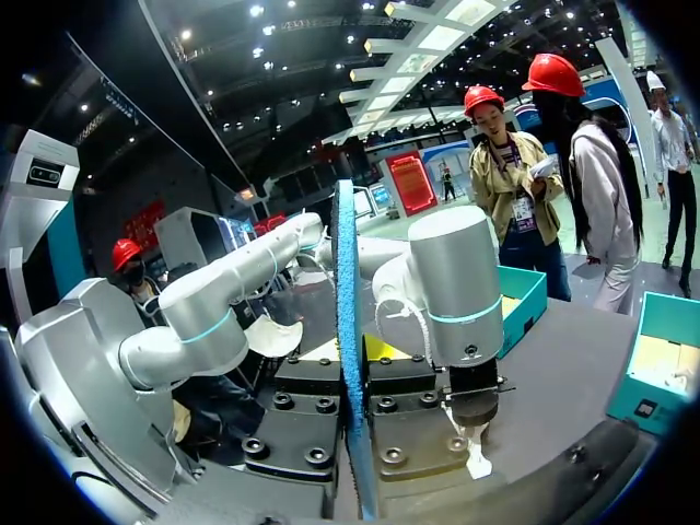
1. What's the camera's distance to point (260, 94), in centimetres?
510.4
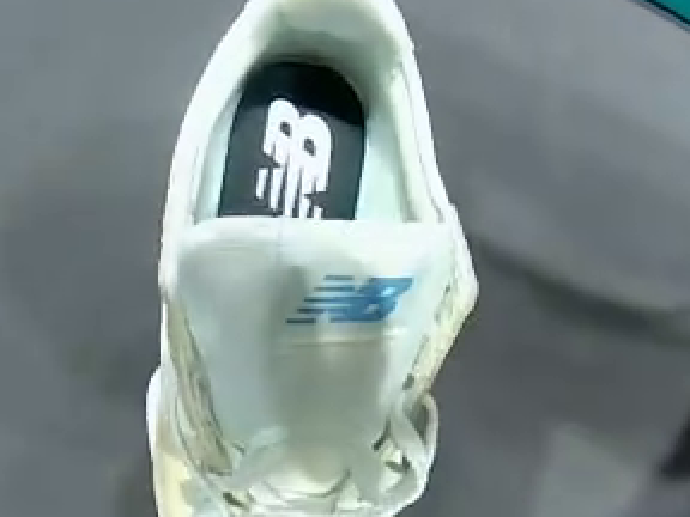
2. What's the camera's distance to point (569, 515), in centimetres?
25.8
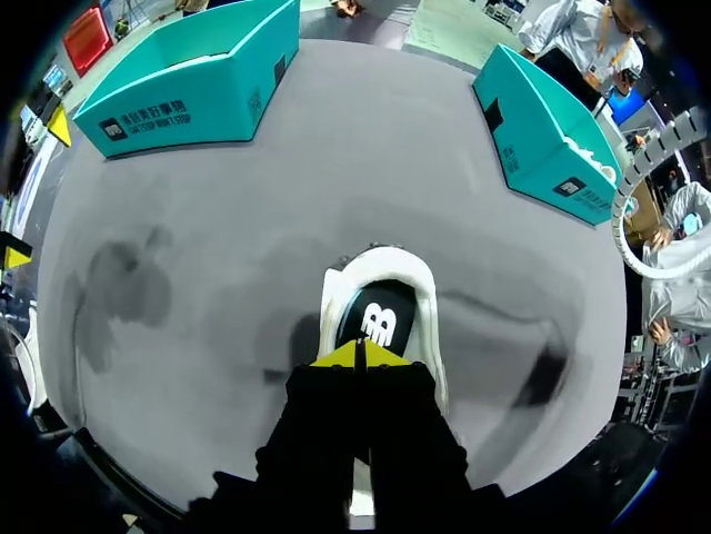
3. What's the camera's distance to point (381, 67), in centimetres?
35.6
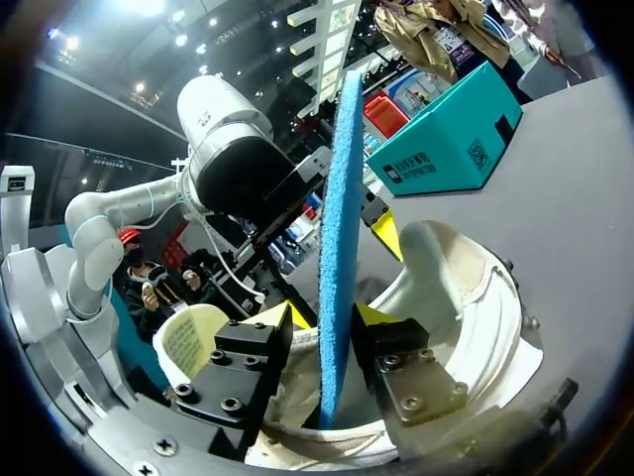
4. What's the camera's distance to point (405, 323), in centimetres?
7.6
